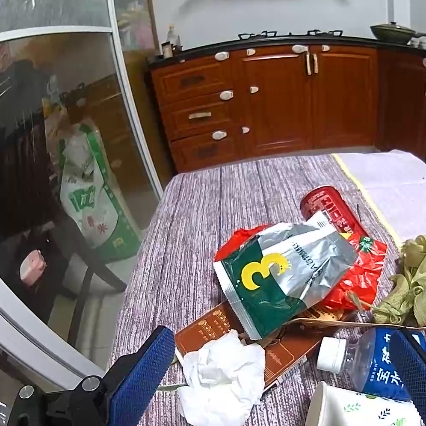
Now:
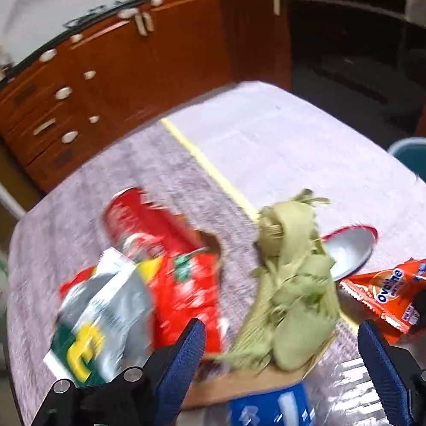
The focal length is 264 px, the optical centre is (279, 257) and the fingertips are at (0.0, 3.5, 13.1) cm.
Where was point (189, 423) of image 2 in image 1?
[332, 344]
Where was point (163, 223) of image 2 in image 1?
[353, 216]
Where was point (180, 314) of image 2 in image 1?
[357, 270]
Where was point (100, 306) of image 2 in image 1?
[296, 245]
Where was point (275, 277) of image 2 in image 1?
[410, 280]
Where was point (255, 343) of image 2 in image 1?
[394, 309]
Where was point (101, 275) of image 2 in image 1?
[307, 225]
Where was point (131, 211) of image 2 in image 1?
[331, 199]
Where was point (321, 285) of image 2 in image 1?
out of view
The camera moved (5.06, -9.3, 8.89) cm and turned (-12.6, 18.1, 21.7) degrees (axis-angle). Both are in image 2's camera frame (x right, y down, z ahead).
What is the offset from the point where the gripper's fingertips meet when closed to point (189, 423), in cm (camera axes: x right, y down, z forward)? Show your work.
Same point in image 1: (332, 344)
Lens distortion: too large to triangulate
Estimated depth: about 14.0 cm
Right of the camera: about -5.9 cm
Down from the camera: about 10.8 cm
Offset = (right, down, depth) - fingertips = (-5.9, 10.8, 14.0) - (0.0, 3.5, 13.1) = (-5.9, 7.3, 0.9) cm
Between the fingers? no
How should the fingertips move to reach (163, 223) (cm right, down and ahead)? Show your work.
Same point in image 1: (353, 216)
Lens distortion: noticeable, but triangulation still works here
With the camera's turn undone = (353, 216) rotated by (12.6, -18.1, -21.7) degrees = (239, 146)
Disparity in y = 146 - 223 = -77 px
Pixels from centre = 146 - 257 = -111 px
Depth = (focal length * move down - pixels from centre * move ahead) / disparity = (264 * (-9.3) - (-111) * 8.89) / (-77) = (-2455.2 - (-986.79)) / (-77) = -1468.41 / (-77) = 19.1 cm
Right of the camera: about -9.1 cm
Down from the camera: about -2.7 cm
Offset = (right, down, depth) - fingertips = (-9.1, -2.7, 19.1) - (0.0, 3.5, 13.1) = (-9.1, -6.2, 6.0) cm
Between the fingers? no
